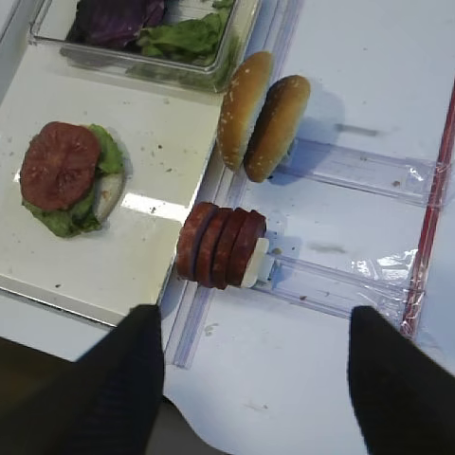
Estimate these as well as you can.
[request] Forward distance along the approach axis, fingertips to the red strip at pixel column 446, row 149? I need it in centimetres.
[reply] ~28.7 centimetres
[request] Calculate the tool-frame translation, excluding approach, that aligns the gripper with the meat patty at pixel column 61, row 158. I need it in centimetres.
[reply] 16.9 centimetres to the left and 3.2 centimetres down
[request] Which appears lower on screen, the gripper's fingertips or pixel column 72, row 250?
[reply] the gripper's fingertips
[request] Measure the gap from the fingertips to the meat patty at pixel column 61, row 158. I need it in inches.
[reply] ~13.6 inches
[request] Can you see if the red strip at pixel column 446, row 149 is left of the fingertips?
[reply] no
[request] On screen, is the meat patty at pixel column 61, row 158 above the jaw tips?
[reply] yes
